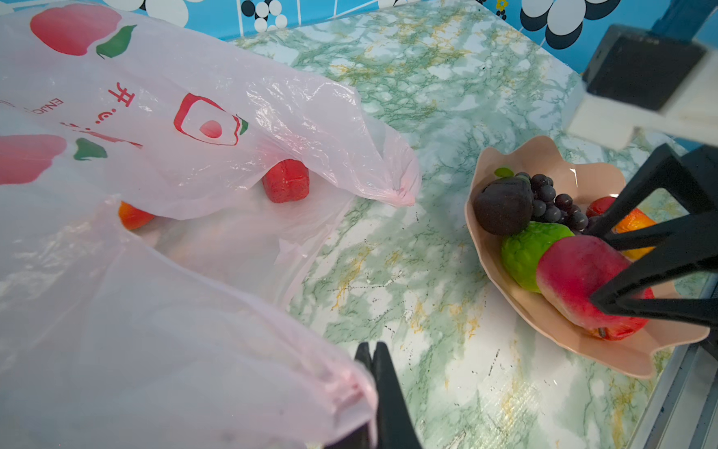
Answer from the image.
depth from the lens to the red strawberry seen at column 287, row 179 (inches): 12
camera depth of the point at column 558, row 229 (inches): 10
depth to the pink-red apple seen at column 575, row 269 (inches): 7
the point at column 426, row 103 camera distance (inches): 18
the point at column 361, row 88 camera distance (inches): 17
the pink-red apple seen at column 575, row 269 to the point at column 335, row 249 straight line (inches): 8
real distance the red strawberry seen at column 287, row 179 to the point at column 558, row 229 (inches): 11
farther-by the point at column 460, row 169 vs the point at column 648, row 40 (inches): 11
